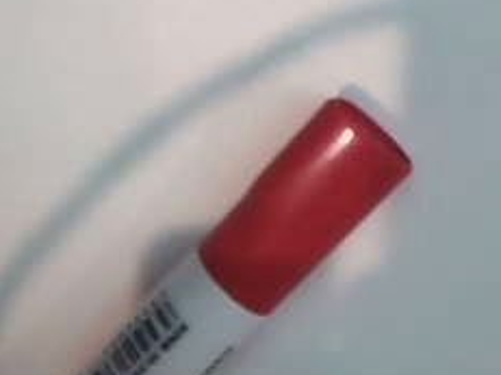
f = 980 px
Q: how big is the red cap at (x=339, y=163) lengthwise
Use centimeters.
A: about 3.2 cm
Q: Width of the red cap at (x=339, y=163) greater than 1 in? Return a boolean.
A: false
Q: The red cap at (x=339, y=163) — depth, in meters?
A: about 0.136 m
